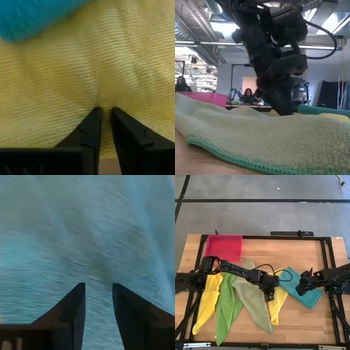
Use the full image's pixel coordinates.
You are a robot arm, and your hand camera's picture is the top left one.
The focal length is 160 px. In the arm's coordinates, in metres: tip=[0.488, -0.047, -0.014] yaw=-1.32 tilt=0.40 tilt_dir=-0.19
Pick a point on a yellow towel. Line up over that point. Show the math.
Yellow towel: at (136, 63)
Spot straight below the gripper: (104, 116)
Offset right in the picture ≈ 0.017 m
Offset up in the picture ≈ 0.035 m
Picture right, in the arm's axes = (cos(yaw), sin(yaw)) = (cos(-1.32), sin(-1.32)) = (0.248, -0.969)
Picture up, in the arm's axes = (-sin(yaw), cos(yaw)) = (0.969, 0.248)
Move = offset right × picture right + offset up × picture up = 0.017 × (0.248, -0.969) + 0.035 × (0.969, 0.248) = (0.038, -0.008) m
New position = tip + move = (0.488, -0.047) + (0.038, -0.008) = (0.526, -0.055) m
Distance to move = √(0.038² + (-0.008)²) = 0.039 m
Already lined up (within 0.02 m)? 0.039 ≥ 0.02, so no
